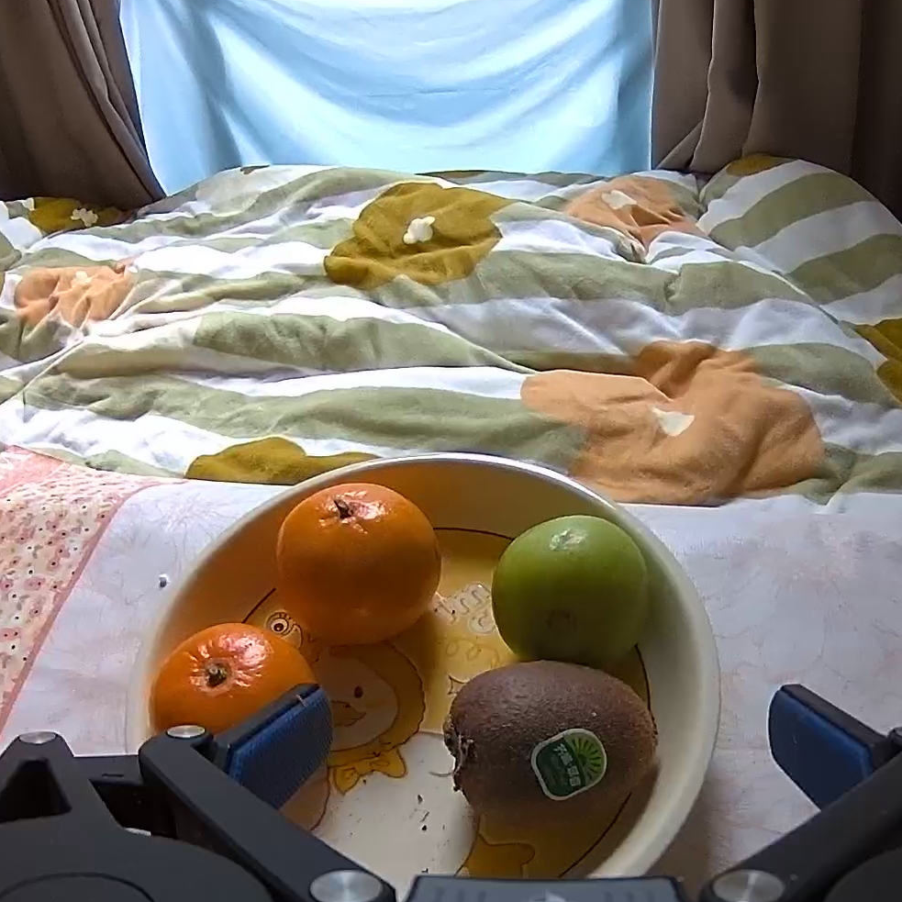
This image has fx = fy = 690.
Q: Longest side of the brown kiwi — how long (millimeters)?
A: 59 mm.
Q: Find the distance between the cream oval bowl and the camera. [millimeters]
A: 202 mm.
